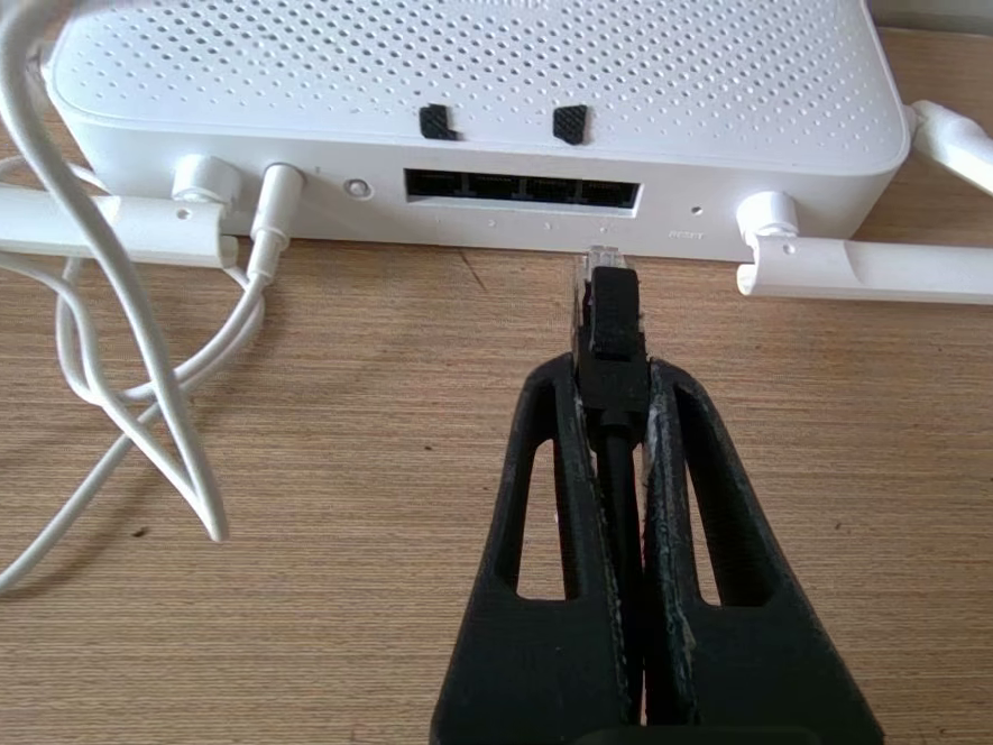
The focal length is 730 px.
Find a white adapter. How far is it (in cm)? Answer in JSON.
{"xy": [733, 91], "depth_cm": 17.1}
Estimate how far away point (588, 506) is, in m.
0.09
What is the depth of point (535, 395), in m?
0.11
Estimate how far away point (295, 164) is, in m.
0.16
